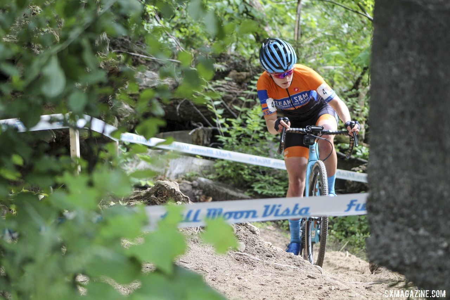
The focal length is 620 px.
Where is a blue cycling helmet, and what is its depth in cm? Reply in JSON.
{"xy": [276, 55], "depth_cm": 371.5}
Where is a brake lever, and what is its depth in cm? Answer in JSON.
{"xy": [281, 141], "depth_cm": 362.1}
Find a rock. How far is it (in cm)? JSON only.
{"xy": [160, 194], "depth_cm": 375.1}
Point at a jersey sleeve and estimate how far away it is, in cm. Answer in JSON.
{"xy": [265, 97], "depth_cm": 393.2}
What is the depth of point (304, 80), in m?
3.898
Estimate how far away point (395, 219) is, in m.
2.064
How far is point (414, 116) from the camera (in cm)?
202.6
